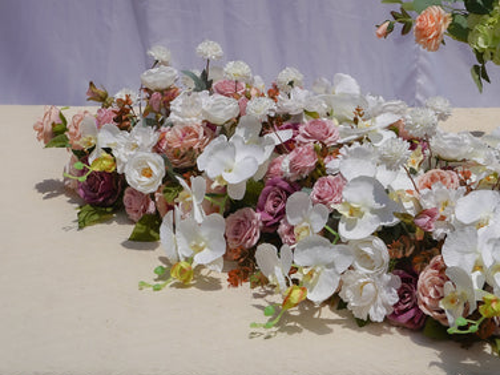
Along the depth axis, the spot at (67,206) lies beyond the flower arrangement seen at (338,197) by 0.38 meters.
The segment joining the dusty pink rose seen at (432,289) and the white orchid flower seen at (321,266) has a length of 0.15 meters.
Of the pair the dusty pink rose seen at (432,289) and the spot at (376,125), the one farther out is the spot at (376,125).
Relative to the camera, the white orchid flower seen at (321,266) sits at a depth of 1.52 meters.
